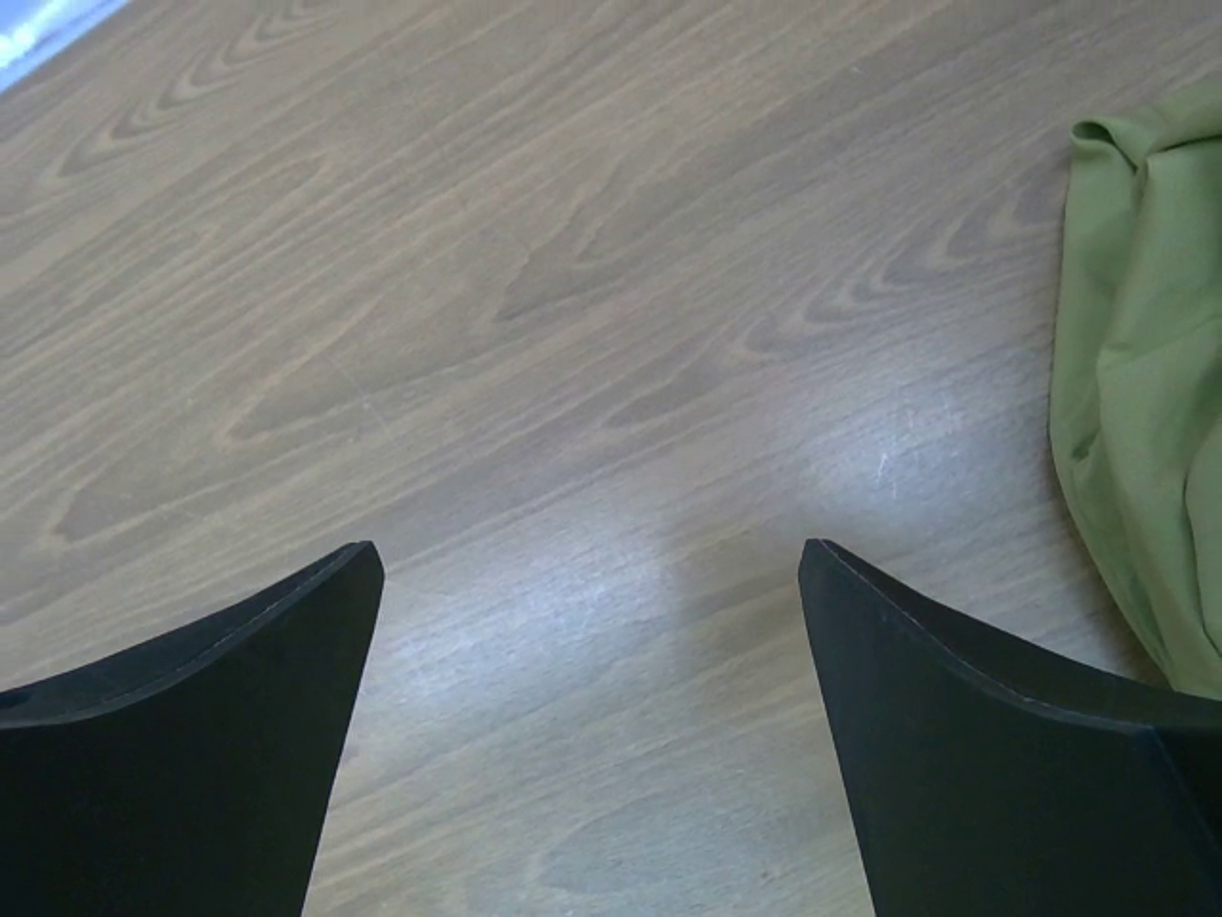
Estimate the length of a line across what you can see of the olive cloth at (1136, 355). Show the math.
True span ≈ 15.2 cm
Opposite edges: (1136, 111), (1136, 629)
Span in the image = 629 - 111 = 518 px
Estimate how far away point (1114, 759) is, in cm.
5.6
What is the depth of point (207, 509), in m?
0.327
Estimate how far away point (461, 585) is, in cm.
28.9
